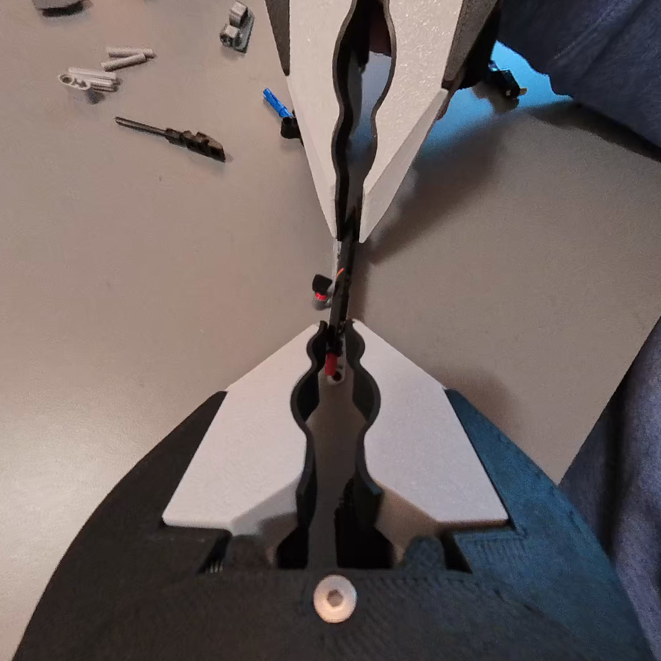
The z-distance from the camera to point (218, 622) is 0.044 metres.
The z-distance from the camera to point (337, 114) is 0.146 metres.
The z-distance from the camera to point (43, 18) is 0.214 metres.
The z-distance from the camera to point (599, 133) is 0.270 metres.
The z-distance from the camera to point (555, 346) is 0.200 metres.
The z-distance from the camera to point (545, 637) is 0.041 metres.
